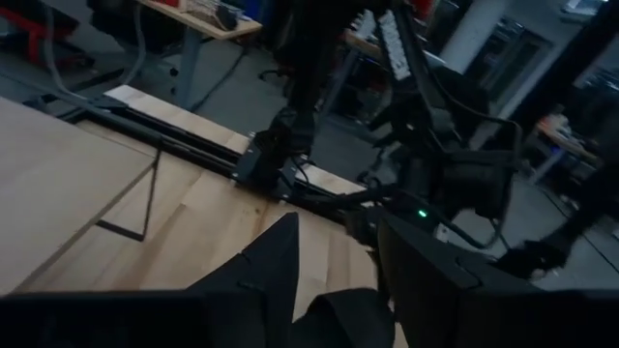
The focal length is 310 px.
Question: Which is at less depth: the point at 135,71 or the point at 411,97?
Answer: the point at 411,97

Question: Tell me which of the point at 280,76 and the point at 538,58 is more distant from the lens.
Answer: the point at 538,58

Question: Camera distance of the point at 88,104, in m?
Answer: 0.61 m

Question: How far off is the point at 557,194 from whoever took this picture, in m?
Answer: 4.68 m

Question: Compute the depth of the point at 277,25 in camera coordinates. In m, please.
Answer: 4.21 m

Question: How far is the point at 88,104 away from the point at 557,194, in m?
Answer: 5.83 m

